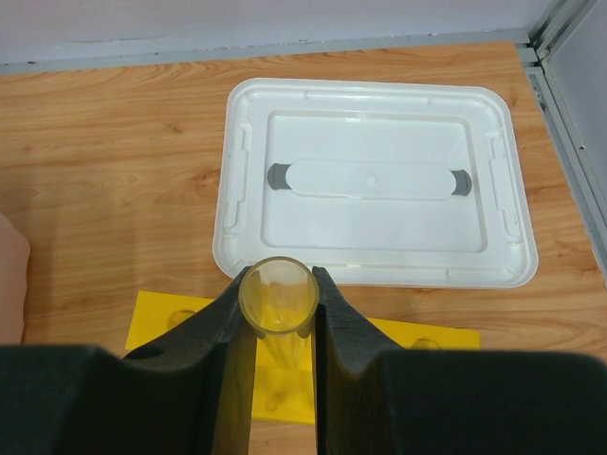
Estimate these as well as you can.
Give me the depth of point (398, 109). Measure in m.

about 0.435 m

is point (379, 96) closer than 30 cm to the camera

no

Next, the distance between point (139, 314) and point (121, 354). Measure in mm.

about 103 mm

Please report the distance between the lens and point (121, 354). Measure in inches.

about 13.5 in

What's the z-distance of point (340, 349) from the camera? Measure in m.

about 0.076 m

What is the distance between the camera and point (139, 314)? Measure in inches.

about 10.4 in

